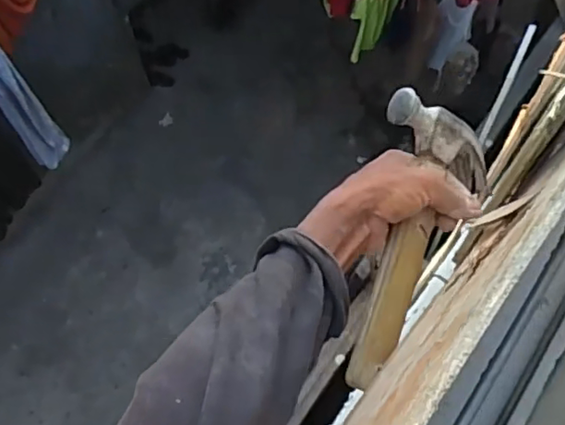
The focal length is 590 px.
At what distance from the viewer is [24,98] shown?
190.6 cm

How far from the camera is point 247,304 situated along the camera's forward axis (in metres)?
0.395

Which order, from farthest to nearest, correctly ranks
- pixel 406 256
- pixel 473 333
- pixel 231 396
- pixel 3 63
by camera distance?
pixel 3 63
pixel 406 256
pixel 231 396
pixel 473 333

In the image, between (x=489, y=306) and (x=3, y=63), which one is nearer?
(x=489, y=306)

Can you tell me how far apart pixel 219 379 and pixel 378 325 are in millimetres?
201

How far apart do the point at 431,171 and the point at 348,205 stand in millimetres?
92

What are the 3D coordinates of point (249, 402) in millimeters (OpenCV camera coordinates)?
(-19, 108, 337)

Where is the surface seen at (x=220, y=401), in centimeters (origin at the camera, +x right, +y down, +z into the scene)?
(-3.4, 10.4, 32.5)

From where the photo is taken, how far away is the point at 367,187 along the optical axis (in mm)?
477

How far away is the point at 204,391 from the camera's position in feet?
1.073

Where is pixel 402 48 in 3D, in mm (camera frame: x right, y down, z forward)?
(516, -707, 2543)

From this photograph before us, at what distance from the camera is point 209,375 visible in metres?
0.336

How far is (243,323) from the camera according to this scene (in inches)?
14.80

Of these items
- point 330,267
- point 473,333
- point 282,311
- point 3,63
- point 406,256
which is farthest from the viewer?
point 3,63

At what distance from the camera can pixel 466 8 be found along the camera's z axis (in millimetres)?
2255

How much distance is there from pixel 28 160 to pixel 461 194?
7.412ft

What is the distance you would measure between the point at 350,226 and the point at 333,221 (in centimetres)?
1.7

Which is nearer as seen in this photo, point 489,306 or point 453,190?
point 489,306

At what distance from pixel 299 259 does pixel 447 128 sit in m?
0.203

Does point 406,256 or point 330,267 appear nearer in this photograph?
point 330,267

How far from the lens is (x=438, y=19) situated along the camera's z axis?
7.743 ft

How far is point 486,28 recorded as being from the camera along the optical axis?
7.627 feet

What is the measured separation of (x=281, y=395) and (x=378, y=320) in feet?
0.505
